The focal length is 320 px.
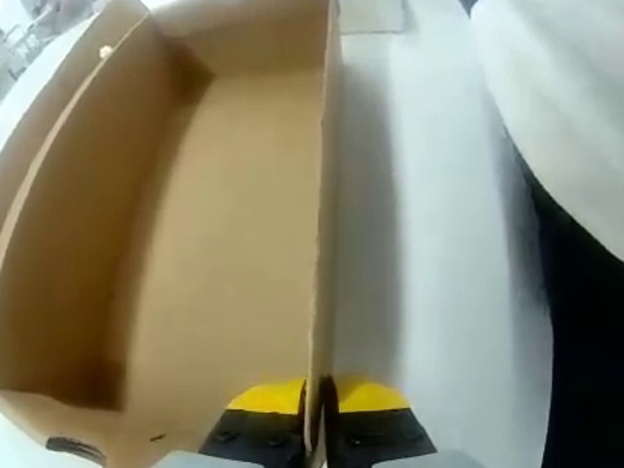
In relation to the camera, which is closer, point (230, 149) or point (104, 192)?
point (104, 192)

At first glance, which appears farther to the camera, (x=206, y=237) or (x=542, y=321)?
(x=206, y=237)

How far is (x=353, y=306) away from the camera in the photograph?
162 mm

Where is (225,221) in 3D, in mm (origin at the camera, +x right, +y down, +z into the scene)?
(-53, -8, 191)

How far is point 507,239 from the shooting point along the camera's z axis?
0.163m

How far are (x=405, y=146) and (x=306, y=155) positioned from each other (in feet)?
0.218

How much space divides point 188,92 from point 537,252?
0.301 metres

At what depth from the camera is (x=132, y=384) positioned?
0.152 m

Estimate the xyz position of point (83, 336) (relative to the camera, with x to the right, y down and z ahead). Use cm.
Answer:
(-13.9, 6.1, 14.8)

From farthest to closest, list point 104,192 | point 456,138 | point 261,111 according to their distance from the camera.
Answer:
point 261,111, point 456,138, point 104,192

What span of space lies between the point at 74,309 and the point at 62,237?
0.043 meters

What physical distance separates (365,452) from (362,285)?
108 millimetres

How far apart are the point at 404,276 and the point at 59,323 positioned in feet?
0.646

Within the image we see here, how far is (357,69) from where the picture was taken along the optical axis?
24.1 cm

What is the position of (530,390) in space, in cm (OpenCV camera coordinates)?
(11.7, 8.3, 12.5)

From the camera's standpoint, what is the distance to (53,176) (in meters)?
0.131

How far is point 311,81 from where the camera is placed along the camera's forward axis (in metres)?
0.236

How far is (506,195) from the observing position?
17.4cm

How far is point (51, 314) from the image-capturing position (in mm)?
128

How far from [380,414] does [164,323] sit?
0.139 metres

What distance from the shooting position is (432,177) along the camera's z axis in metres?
0.187

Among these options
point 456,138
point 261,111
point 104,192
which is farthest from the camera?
point 261,111

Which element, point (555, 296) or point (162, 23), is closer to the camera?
point (555, 296)
